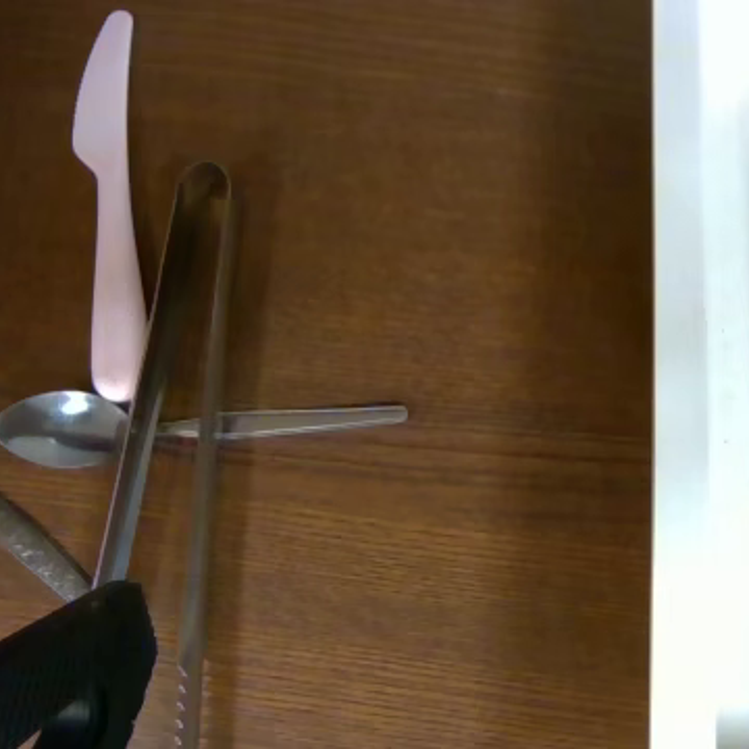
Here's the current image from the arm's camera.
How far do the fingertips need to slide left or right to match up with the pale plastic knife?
left: 157 millimeters

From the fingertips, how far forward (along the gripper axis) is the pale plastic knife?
232 millimeters

